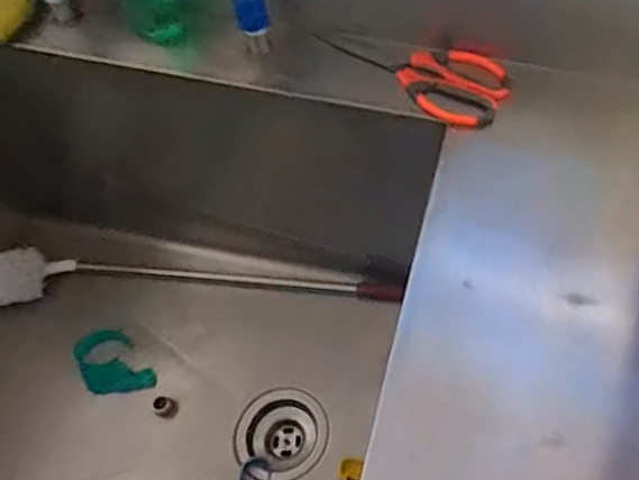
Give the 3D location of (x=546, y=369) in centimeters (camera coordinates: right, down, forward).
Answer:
(17.0, 9.7, 46.9)

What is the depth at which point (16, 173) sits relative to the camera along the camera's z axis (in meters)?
0.964

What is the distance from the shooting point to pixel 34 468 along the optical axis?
1028 millimetres

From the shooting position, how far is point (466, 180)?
1.770 ft

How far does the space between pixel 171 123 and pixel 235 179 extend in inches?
5.54

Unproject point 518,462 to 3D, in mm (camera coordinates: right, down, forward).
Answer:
(140, 155, 446)

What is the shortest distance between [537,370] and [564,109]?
27.4cm

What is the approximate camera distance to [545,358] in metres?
0.473

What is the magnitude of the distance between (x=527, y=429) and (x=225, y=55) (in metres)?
0.483

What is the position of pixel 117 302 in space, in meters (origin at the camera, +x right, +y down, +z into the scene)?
(-0.288, 0.090, 1.058)

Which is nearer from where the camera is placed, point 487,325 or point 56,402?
point 487,325

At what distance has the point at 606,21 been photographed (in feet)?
1.824

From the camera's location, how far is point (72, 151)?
1010 mm

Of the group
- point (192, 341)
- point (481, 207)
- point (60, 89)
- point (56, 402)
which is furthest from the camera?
point (192, 341)

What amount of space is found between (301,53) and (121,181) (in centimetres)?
46.6

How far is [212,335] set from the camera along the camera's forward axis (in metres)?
1.155

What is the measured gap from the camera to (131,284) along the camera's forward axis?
3.484 feet

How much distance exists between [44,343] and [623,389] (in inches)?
32.56

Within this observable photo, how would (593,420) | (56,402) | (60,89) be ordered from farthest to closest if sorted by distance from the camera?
(56,402), (60,89), (593,420)

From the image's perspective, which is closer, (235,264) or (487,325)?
(487,325)

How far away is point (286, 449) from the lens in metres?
0.898

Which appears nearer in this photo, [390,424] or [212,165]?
[390,424]

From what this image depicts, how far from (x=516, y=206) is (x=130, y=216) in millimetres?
759
